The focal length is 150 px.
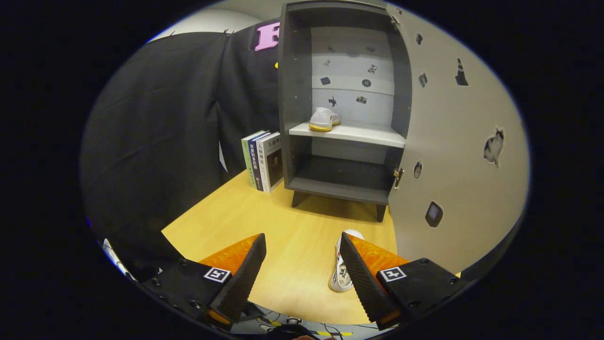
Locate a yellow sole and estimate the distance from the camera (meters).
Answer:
(320, 128), 0.378 meters

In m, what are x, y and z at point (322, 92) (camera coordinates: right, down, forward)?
(0.068, -0.397, 0.554)

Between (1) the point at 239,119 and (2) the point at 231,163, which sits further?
(2) the point at 231,163

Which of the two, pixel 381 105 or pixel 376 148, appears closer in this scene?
pixel 381 105

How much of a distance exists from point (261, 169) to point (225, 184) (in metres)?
0.27

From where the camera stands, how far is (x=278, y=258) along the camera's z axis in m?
0.38

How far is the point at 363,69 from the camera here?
443 mm

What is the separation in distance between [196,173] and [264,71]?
0.85 m

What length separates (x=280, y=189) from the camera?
671 millimetres

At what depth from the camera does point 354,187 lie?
0.48m

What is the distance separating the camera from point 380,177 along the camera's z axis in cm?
52.3

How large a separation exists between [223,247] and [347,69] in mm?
876

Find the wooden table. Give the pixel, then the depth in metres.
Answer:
(292, 236), 0.451 metres

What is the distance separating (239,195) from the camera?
638 millimetres

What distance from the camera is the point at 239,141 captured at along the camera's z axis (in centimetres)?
95.7

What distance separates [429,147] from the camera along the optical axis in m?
0.22

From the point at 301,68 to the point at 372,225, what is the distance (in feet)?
2.19

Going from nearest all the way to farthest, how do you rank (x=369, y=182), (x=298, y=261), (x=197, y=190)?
1. (x=298, y=261)
2. (x=369, y=182)
3. (x=197, y=190)

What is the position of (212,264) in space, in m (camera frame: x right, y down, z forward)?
(-0.064, 0.069, 0.074)

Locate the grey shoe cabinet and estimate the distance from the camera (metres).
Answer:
[344,183], 0.497 metres
